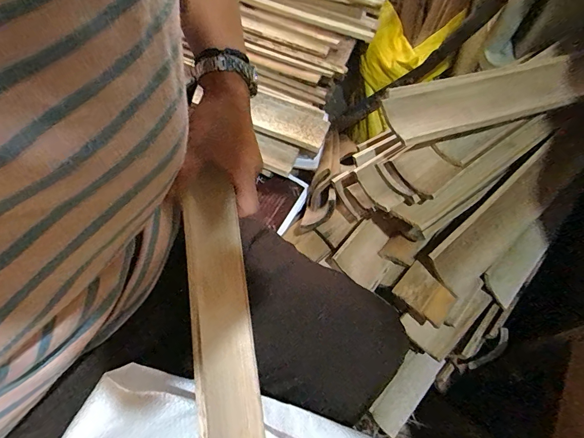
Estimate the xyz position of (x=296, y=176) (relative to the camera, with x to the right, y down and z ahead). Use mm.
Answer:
(7, -75, 658)

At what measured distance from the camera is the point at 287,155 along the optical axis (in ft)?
2.095

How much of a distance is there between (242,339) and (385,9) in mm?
854

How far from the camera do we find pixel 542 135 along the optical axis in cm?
48.9

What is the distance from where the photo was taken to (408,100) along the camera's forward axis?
442 mm

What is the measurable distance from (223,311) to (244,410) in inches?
3.22

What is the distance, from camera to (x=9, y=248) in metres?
0.154

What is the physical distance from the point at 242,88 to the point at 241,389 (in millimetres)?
275

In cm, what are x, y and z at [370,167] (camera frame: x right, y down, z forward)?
(10.0, -6.6, 47.8)

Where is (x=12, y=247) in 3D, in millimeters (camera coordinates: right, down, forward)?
(-115, 12, 154)

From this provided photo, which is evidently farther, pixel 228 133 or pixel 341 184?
pixel 341 184

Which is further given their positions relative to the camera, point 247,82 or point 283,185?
point 283,185

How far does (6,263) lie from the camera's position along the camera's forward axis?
0.505ft

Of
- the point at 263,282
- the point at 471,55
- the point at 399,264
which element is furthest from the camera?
the point at 471,55

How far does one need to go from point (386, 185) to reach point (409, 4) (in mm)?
647

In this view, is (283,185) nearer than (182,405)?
No

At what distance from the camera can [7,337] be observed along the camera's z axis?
0.538 ft

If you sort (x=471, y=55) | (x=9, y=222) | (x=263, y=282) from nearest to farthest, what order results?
(x=9, y=222), (x=263, y=282), (x=471, y=55)

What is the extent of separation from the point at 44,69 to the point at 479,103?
1.444 feet

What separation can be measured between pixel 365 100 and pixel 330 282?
25.38 inches

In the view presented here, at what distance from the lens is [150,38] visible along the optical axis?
0.197 metres

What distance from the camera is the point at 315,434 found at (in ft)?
1.230

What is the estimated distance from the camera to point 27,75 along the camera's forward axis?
0.479ft
